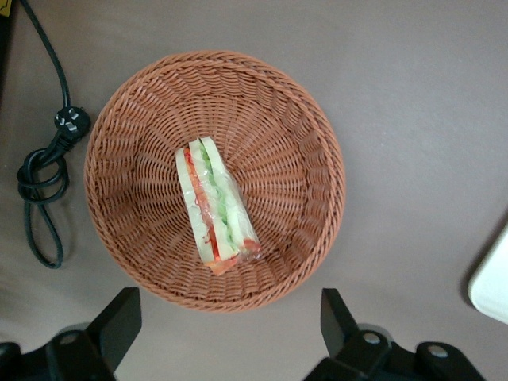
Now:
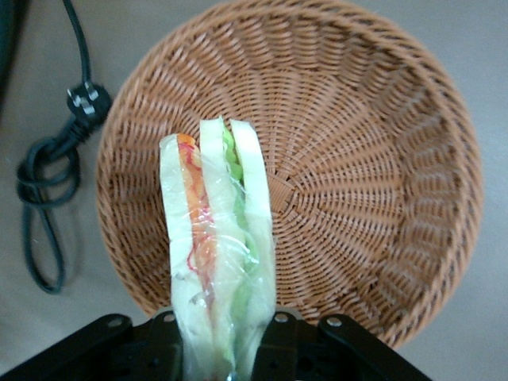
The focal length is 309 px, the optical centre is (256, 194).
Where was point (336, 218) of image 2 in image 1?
[260, 201]
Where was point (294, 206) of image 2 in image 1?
hidden
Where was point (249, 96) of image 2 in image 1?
[194, 116]
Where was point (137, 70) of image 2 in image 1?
[109, 102]
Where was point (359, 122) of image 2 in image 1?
[273, 134]
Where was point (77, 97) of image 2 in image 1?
[62, 119]
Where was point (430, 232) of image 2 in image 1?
[319, 208]
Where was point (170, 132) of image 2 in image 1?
[137, 143]
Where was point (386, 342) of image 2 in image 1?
[291, 282]
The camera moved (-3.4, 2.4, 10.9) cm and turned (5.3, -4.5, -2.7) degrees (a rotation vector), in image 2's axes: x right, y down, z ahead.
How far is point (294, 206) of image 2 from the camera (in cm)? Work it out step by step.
In image 1: hidden, so can't triangulate
Depth by eye ≈ 27.1 cm
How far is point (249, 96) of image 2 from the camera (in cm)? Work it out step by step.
In image 1: (194, 116)
Lens distortion: small
Corrected for the turn = (194, 116) rotated by (-5.3, 4.5, 2.7) degrees = (223, 144)
Disparity in y = 144 - 96 = 48 px
Pixels from centre = 144 - 194 = -50 px
Depth = (focal length * move down - pixels from centre * move ahead) / disparity = (309 * 2.4 - (-50) * 10.9) / 48 = (741.6 - (-545)) / 48 = 1286.6 / 48 = 26.8 cm
